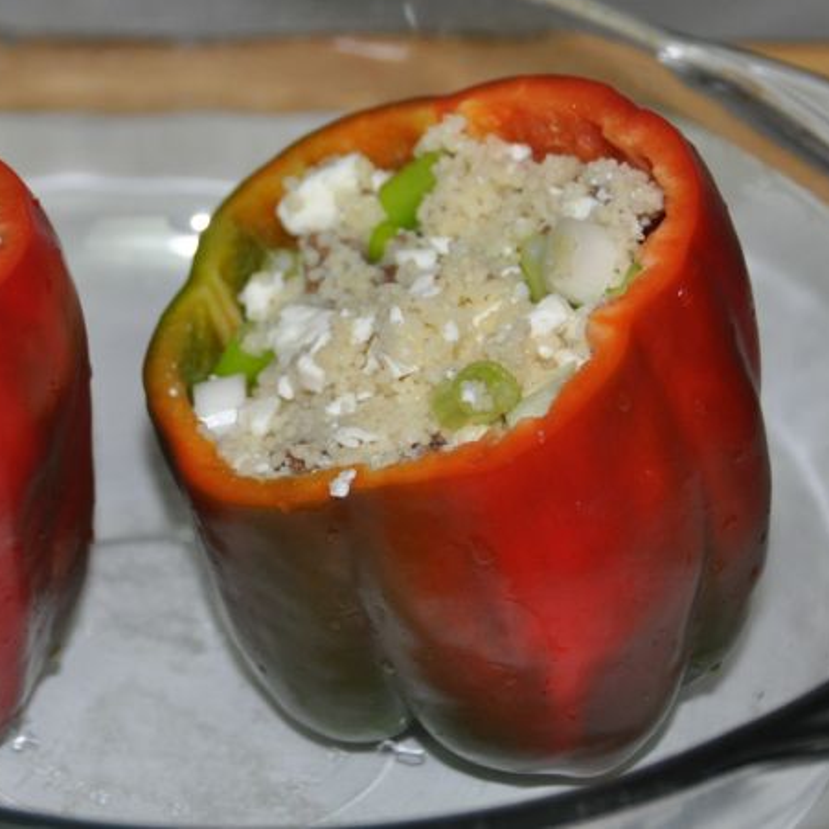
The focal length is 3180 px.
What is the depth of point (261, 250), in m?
0.469
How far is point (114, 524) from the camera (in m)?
0.491
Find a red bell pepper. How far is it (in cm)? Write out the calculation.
Pixel: (521, 513)
Endpoints: (394, 734), (658, 116)
Size in the image = √((658 - 394)² + (734 - 116)²) = 672 px
Actual size ≈ 9.1 cm
Distance from the camera = focal length · actual size / size in the image = 3180 · 9.1 / 672 = 43.1 cm
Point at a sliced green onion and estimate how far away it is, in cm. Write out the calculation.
Pixel: (401, 201)
Endpoints: (368, 258), (431, 153)
Size in the image = √((431 - 368)² + (258 - 153)²) = 122 px
Actual size ≈ 1.8 cm
Distance from the camera = focal length · actual size / size in the image = 3180 · 1.8 / 122 = 46.9 cm
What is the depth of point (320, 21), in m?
0.545
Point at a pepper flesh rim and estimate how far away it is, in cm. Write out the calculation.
Pixel: (392, 147)
Endpoints: (155, 418), (684, 142)
Size in the image = √((684 - 155)² + (418 - 142)²) = 597 px
Actual size ≈ 8.3 cm
Distance from the camera = focal length · actual size / size in the image = 3180 · 8.3 / 597 = 44.2 cm
